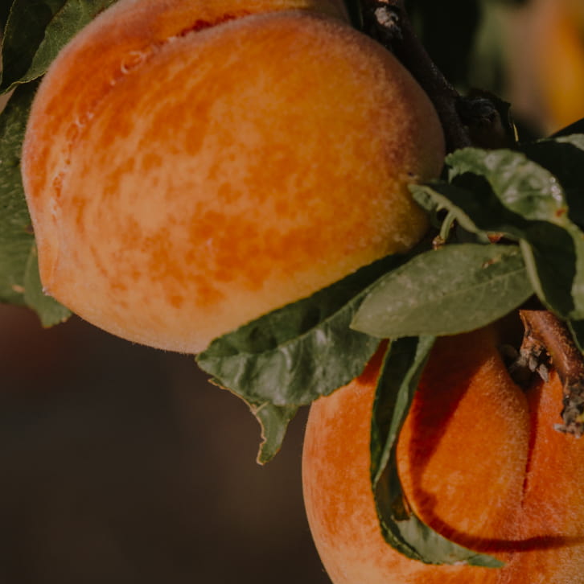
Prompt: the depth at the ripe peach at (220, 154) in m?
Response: 0.301 meters or so.

